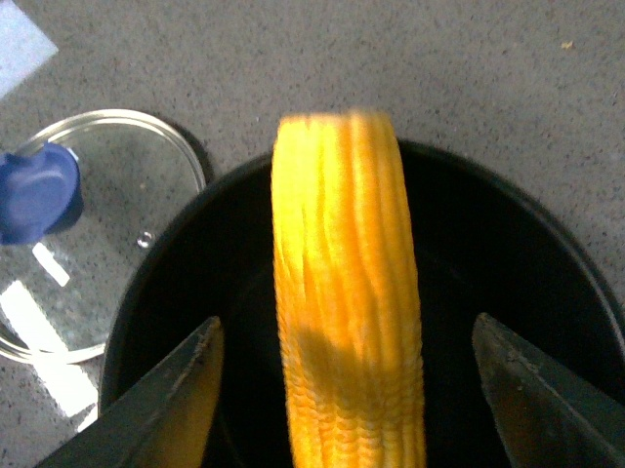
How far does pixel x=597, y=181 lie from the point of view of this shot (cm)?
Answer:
It's about 21.2 cm away.
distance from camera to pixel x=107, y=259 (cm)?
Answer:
That's 24.1 cm.
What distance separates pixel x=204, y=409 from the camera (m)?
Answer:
It's roughly 0.090 m from the lens.
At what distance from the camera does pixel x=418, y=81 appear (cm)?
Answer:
That's 25.3 cm.
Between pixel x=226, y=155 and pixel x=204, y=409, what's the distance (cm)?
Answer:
Roughly 18.8 cm.
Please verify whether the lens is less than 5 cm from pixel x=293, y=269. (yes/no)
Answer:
no
